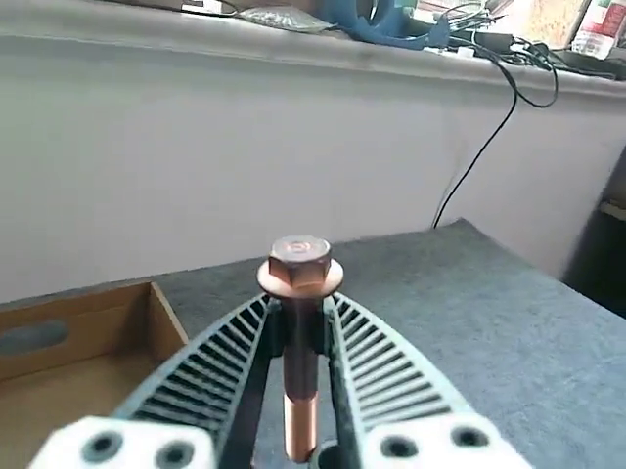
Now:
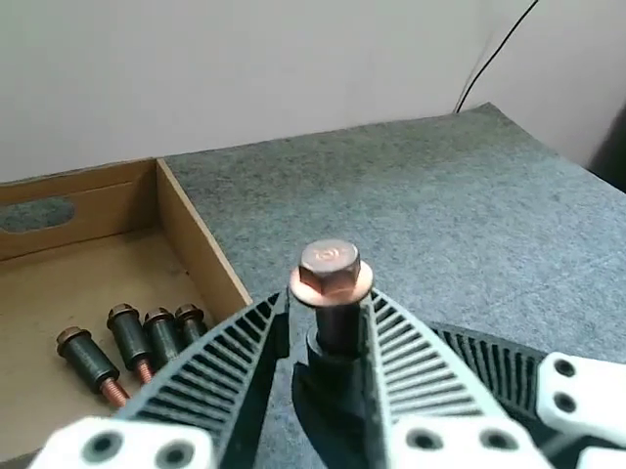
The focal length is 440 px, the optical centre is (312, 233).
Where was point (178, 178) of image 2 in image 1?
[168, 296]
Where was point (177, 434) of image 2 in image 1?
on the gripper
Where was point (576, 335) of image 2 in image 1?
[563, 457]
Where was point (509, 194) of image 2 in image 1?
[487, 308]
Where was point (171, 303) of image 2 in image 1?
hidden
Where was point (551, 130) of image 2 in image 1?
[525, 240]
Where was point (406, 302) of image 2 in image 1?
hidden
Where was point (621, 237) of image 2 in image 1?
[599, 350]
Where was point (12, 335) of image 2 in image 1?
out of view
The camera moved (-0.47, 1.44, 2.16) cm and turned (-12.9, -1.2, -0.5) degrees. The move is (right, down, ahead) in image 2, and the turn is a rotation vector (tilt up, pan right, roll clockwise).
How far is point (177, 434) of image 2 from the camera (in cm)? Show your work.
Match in image 1: it moves with the camera, so can't triangulate
Depth ≈ 7.3 cm
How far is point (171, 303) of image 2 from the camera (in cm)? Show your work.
Match in image 1: hidden, so can't triangulate
Depth ≈ 30.5 cm
